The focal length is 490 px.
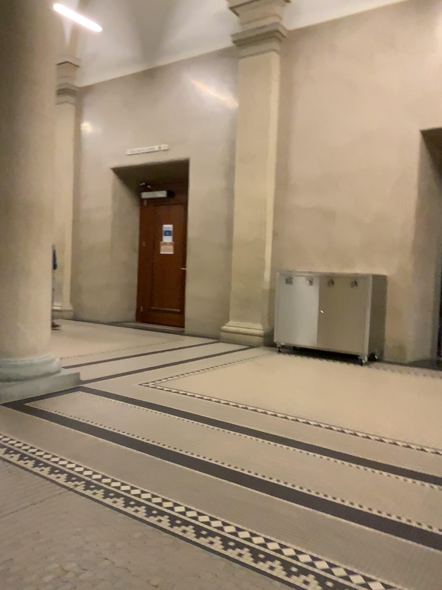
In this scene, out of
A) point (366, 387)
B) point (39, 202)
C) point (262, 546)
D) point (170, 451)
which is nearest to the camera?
point (262, 546)

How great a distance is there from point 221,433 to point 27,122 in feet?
8.55

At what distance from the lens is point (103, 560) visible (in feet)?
5.34

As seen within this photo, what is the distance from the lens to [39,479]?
221 cm

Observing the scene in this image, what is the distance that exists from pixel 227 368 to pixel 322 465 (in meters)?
2.29

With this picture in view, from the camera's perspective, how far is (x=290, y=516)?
78.7 inches

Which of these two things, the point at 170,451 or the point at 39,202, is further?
the point at 39,202

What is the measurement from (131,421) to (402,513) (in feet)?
5.51

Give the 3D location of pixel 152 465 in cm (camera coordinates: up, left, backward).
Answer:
(-87, 34, -242)

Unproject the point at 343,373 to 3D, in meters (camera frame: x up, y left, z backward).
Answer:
(-0.84, -1.21, -4.85)

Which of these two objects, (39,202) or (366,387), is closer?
(39,202)

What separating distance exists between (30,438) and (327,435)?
1.74 metres

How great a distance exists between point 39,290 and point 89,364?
1111 mm

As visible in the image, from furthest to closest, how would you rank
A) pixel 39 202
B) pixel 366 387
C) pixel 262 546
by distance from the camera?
1. pixel 366 387
2. pixel 39 202
3. pixel 262 546

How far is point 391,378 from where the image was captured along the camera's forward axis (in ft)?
15.4

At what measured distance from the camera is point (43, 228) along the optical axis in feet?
12.3

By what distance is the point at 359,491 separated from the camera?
7.39ft

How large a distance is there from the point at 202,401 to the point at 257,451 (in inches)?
39.9

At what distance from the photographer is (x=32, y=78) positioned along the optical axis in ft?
11.8

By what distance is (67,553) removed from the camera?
1653 millimetres

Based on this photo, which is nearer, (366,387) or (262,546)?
(262,546)

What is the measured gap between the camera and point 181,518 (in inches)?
75.6

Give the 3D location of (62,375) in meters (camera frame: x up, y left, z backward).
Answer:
(-0.69, 1.26, -3.91)
